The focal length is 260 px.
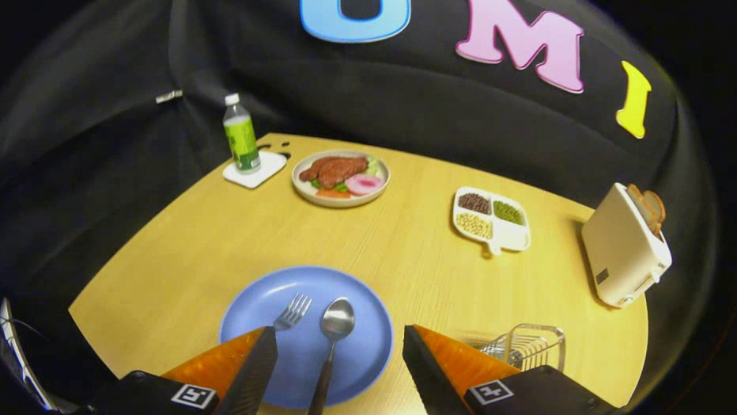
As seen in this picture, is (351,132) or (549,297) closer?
(549,297)

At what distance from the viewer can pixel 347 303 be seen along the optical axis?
0.295 m

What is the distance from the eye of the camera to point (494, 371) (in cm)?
7.8

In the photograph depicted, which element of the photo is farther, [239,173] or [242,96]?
[242,96]

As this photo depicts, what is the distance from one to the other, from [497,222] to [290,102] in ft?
2.160

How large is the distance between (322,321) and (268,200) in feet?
0.980

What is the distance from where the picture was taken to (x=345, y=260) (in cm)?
36.5

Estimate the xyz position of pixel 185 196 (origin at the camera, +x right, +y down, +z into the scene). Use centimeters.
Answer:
(-39.9, -3.8, 46.9)

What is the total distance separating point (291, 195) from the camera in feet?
1.618

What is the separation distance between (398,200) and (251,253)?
0.291 metres

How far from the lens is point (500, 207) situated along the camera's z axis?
48.2cm

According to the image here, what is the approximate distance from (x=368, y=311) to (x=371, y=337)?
3.9cm

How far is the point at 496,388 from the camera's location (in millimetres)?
60

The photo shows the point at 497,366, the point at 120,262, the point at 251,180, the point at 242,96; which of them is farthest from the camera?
the point at 242,96

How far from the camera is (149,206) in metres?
0.677

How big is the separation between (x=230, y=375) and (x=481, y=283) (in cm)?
35.5

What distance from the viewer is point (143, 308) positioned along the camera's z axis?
24.2 centimetres

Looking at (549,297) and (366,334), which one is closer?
(366,334)

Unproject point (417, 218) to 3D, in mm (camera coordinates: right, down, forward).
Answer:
(87, 22, 459)

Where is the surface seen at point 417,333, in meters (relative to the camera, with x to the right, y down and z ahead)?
(0.029, 0.079, 0.126)

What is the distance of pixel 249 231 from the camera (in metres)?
0.396

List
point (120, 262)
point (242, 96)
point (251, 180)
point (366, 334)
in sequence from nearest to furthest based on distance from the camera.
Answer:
point (366, 334)
point (120, 262)
point (251, 180)
point (242, 96)

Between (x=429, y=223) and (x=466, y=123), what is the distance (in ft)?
1.185
